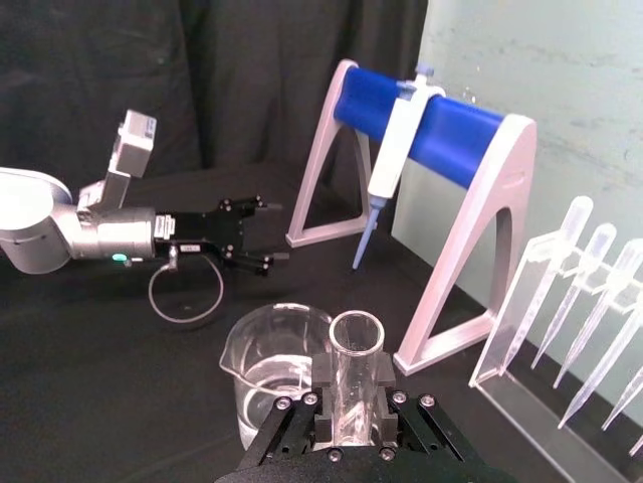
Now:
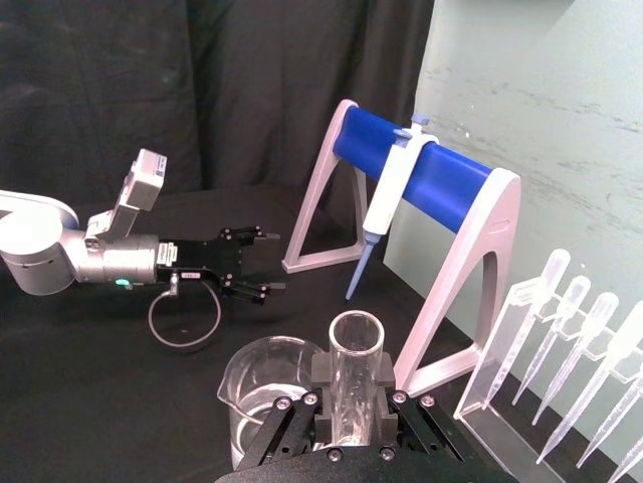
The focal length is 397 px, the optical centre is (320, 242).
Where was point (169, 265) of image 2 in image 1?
[167, 238]
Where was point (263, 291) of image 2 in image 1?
[266, 262]
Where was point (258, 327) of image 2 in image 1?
[262, 300]
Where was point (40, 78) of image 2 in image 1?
[27, 55]
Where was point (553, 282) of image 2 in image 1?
[573, 234]
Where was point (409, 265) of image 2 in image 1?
[417, 239]
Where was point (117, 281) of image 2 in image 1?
[113, 256]
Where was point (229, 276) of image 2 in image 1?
[230, 247]
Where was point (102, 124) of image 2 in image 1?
[95, 102]
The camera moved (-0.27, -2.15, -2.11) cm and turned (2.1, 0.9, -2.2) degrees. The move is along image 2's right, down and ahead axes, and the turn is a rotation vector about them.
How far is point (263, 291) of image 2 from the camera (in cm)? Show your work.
Match in image 1: (266, 262)
Lens distortion: small
With the camera's turn undone = (266, 262) rotated by (-2.1, -0.9, 2.2) degrees = (258, 274)
Disparity in y = 274 − 291 = -17 px
Pixels from centre = 274 − 242 = 32 px
Depth = (focal length × move down − pixels from centre × move ahead) ÷ disparity = (397 × (-2.15) − 32 × (-2.11)) ÷ (-17) = (-853.55 − (-67.52)) ÷ (-17) = -786.03 ÷ (-17) = 46.2 cm
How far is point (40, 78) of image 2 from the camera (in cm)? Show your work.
Match in image 1: (27, 55)
Lens distortion: small
With the camera's turn undone = (27, 55) rotated by (-2.1, -0.9, 2.2) degrees = (29, 59)
Disparity in y = 59 − 78 = -19 px
Pixels from centre = 59 − 242 = -183 px
Depth = (focal length × move down − pixels from centre × move ahead) ÷ disparity = (397 × (-2.15) − (-183) × (-2.11)) ÷ (-19) = (-853.55 − 386.13) ÷ (-19) = -1239.68 ÷ (-19) = 65.2 cm
